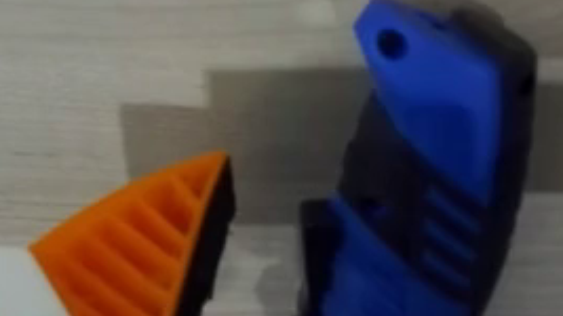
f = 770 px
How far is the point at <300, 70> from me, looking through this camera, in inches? 7.6 inches
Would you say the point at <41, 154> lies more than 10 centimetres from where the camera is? yes
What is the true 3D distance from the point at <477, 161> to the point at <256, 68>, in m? 0.066 metres
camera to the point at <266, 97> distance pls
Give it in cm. 19.7 centimetres
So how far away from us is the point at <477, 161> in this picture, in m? 0.151 metres
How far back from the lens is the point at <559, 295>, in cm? 22.3 centimetres
